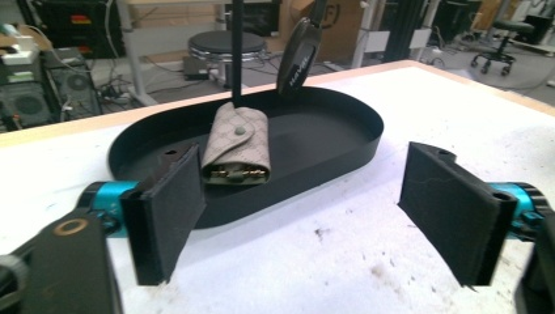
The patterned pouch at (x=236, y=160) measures 5.7 centimetres across.
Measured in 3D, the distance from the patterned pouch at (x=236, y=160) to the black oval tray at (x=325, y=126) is 16.1 centimetres.
